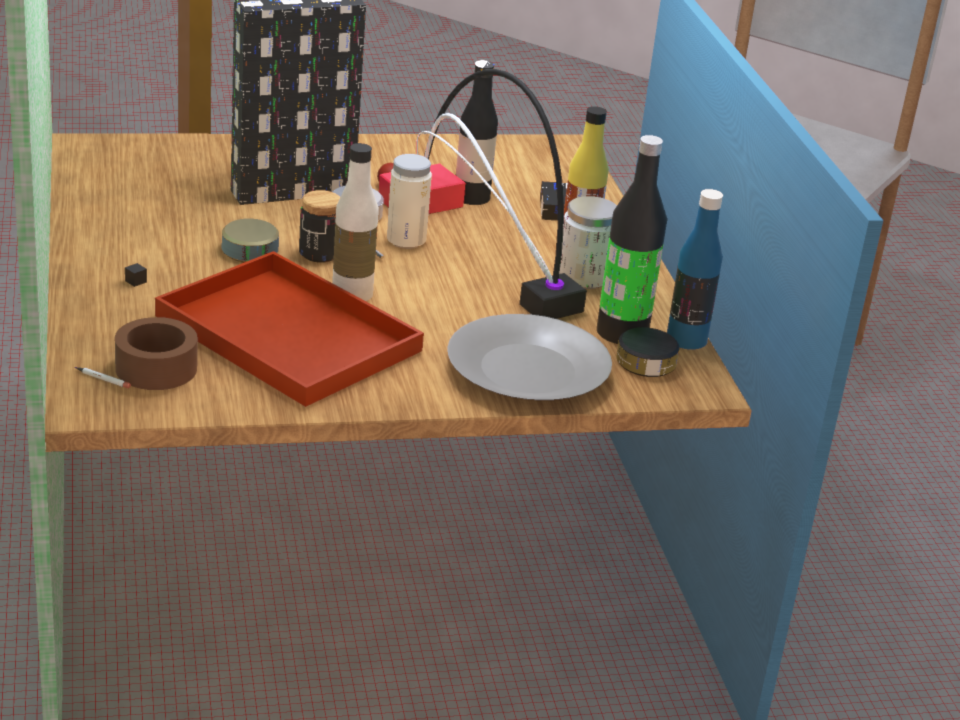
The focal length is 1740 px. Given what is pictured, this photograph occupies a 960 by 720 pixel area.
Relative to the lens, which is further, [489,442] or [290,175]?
[489,442]

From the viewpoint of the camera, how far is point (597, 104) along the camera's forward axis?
4823 mm

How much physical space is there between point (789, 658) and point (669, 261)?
70.0cm

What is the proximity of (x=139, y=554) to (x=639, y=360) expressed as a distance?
1.020 meters

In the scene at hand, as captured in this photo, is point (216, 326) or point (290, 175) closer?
point (216, 326)

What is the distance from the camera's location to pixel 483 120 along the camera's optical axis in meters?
2.746

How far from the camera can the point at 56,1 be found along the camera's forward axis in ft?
16.836

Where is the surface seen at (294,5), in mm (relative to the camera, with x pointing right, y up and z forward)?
(-280, 534, 2618)

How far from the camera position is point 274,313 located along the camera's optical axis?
8.055ft

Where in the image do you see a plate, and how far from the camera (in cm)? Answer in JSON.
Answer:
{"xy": [529, 356], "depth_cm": 241.4}

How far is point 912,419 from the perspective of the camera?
3.536 metres

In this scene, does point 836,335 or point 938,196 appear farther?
point 938,196

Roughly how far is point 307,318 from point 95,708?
690 mm

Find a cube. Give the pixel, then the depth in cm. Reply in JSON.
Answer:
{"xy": [135, 274], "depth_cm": 248.1}

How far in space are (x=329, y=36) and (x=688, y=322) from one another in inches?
28.09

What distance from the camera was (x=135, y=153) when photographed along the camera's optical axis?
2.872m

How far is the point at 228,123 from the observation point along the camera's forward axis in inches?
176.77

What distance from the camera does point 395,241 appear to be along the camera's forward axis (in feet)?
8.723

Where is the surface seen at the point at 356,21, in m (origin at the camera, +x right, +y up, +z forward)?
(-0.189, 0.518, 2.660)
